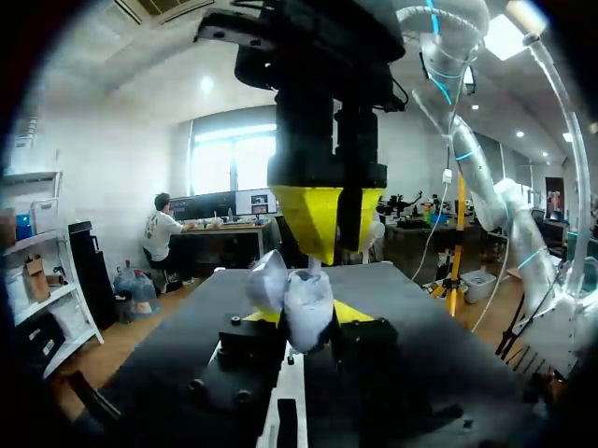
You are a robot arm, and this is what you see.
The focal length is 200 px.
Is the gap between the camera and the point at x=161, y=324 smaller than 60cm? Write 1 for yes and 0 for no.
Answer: 1
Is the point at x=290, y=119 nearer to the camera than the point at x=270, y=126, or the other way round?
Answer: The point at x=290, y=119
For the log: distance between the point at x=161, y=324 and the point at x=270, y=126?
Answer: 296.6cm
